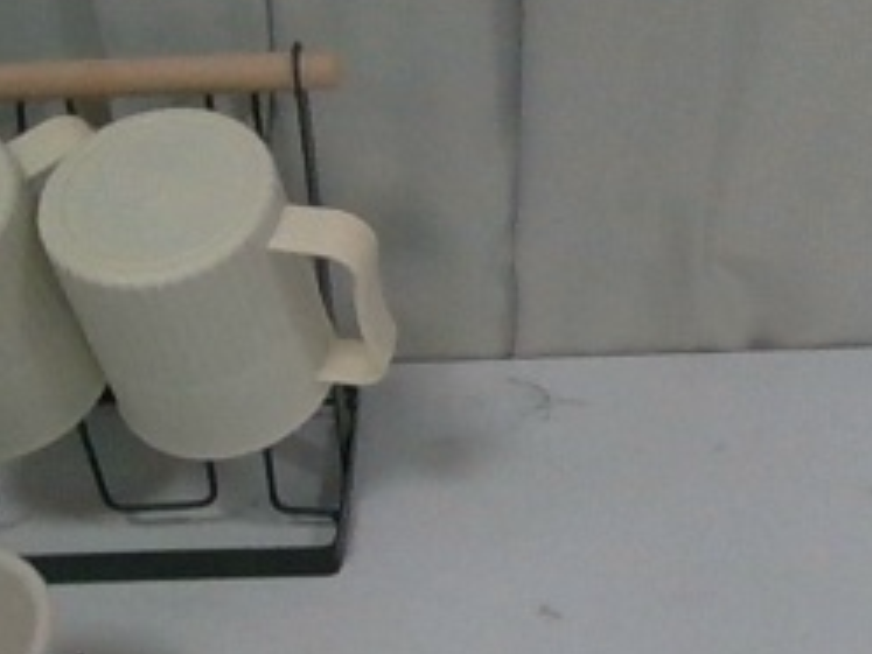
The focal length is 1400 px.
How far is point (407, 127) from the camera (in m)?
0.558
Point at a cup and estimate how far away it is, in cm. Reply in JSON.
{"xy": [180, 243], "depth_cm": 41.4}
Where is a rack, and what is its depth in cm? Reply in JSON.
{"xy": [187, 522], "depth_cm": 52.7}
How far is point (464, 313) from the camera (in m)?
0.618
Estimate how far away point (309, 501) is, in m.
0.536
